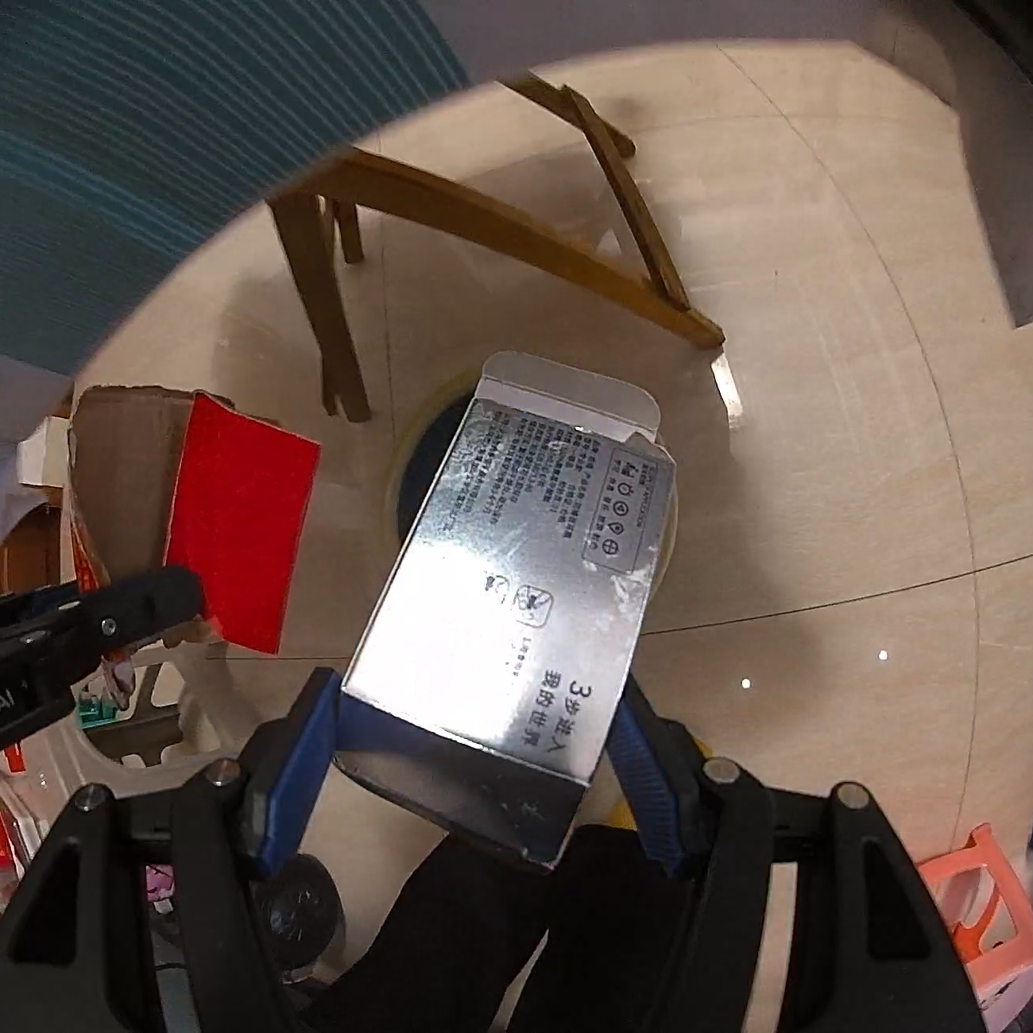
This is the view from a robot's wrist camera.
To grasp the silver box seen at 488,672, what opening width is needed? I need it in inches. Around 2.3 in across.
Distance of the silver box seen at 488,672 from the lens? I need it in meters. The depth is 0.103 m.
